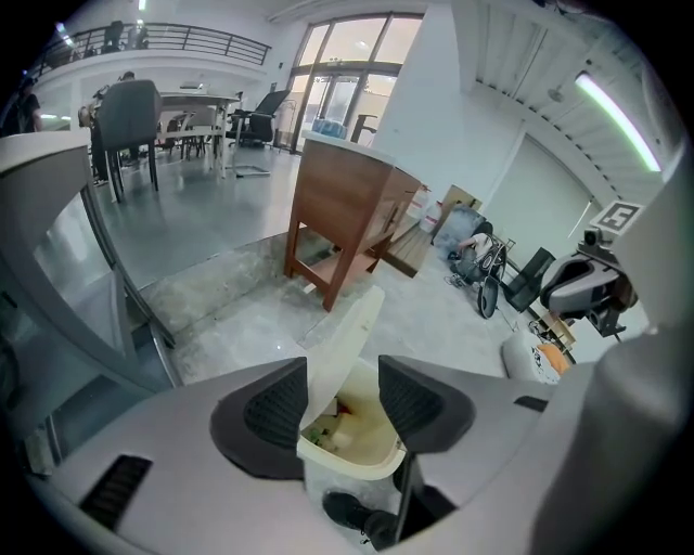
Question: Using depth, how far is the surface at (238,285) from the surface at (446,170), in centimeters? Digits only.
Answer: 334.6

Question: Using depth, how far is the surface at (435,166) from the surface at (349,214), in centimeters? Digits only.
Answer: 292.5

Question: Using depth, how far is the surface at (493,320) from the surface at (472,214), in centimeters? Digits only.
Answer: 150.8

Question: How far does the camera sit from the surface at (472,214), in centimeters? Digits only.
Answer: 193.2

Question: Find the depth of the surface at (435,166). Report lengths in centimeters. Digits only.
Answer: 230.9

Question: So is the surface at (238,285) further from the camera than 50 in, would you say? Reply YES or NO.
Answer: NO.

